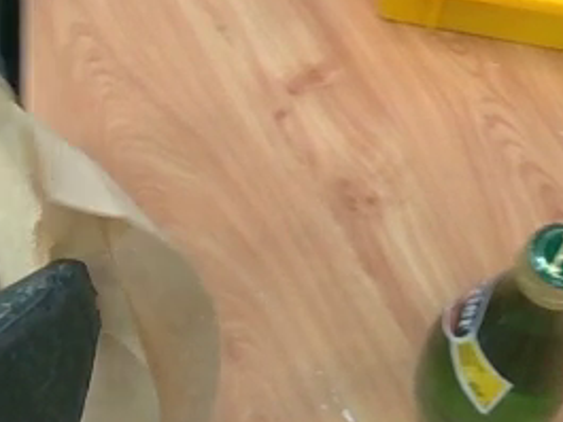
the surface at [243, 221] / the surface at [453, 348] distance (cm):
18.1
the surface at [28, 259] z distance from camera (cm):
15.4
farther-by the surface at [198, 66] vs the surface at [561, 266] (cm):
26.8
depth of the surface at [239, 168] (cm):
53.5
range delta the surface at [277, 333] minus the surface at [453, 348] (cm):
11.8
